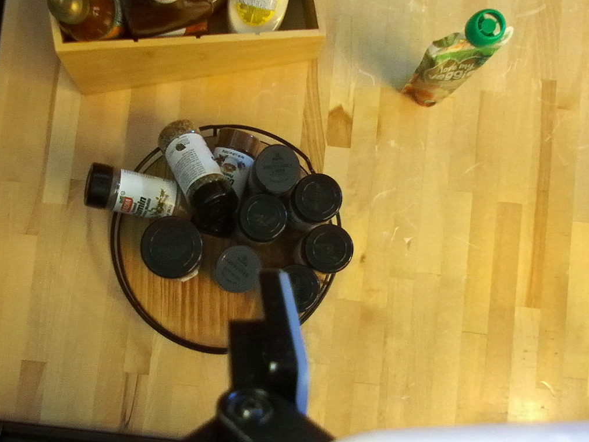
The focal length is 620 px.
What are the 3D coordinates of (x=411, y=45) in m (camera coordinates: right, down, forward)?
(0.129, -0.199, 0.733)

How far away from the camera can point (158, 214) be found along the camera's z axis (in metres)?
0.600

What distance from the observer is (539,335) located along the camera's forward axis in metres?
0.713

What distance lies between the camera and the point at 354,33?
726mm

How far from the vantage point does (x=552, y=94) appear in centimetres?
74.9

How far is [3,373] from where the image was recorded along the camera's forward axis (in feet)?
2.060

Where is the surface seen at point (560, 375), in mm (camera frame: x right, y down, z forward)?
(287, 170, 711)

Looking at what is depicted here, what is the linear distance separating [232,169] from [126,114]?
0.518 feet

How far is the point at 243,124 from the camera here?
2.296 feet

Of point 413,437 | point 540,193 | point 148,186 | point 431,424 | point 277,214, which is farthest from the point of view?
point 540,193

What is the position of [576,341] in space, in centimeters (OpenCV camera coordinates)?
(30.5, 13.4, 71.8)

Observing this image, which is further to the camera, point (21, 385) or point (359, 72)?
point (359, 72)

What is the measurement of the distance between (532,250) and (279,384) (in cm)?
66.8

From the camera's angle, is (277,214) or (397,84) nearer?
(277,214)

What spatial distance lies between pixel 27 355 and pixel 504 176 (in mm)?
568

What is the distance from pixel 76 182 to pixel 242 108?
205 mm

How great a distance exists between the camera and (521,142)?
0.737 meters

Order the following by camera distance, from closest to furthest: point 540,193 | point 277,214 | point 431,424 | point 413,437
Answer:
1. point 413,437
2. point 277,214
3. point 431,424
4. point 540,193

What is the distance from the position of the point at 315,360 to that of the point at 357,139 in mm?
252

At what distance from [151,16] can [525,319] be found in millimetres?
511

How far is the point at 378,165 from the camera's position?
28.02 inches

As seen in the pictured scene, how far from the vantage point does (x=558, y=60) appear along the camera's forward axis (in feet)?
2.475
